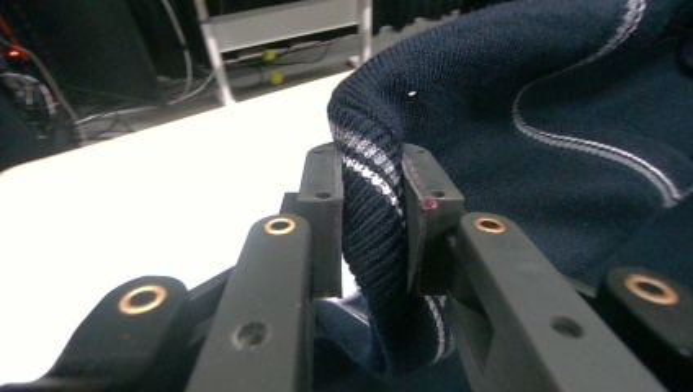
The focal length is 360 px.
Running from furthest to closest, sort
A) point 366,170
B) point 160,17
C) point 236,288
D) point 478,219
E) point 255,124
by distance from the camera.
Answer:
point 160,17
point 255,124
point 366,170
point 478,219
point 236,288

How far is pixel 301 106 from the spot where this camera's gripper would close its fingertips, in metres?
0.355

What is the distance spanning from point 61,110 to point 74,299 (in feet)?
5.403

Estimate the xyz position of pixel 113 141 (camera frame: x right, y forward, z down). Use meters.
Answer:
(-0.270, 0.408, -0.064)

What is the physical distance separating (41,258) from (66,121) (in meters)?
1.576

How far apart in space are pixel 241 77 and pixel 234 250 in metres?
1.786

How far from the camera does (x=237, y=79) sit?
1854 millimetres

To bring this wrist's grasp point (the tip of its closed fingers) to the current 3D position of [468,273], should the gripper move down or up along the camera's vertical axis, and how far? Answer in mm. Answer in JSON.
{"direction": "down", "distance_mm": 21}

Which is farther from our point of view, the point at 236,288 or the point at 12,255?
the point at 12,255

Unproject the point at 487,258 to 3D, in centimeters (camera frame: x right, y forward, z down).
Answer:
(2.7, 6.7, 1.2)

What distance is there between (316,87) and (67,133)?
1.482m

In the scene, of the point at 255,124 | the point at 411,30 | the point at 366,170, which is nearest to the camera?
the point at 366,170

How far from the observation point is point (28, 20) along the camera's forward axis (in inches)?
52.65

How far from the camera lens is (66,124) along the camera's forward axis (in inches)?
57.95

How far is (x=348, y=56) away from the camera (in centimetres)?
201.0

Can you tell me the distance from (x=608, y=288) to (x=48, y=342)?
300 mm

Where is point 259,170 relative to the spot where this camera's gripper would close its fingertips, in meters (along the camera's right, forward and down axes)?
(-0.089, 0.232, -0.020)

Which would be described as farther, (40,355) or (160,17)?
(160,17)

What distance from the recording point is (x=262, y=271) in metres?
0.064

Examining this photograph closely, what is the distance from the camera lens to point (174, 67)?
5.032 feet

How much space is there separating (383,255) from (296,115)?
1.110ft

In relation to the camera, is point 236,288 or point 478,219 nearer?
point 236,288

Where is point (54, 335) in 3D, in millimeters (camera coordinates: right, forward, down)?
(-190, 229, 91)

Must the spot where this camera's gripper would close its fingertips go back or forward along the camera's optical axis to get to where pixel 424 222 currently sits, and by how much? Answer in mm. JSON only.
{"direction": "back", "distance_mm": 22}

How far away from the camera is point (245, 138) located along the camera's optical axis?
377 millimetres

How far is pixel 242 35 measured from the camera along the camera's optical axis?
5.070ft

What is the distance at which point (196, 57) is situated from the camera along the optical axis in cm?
154.2
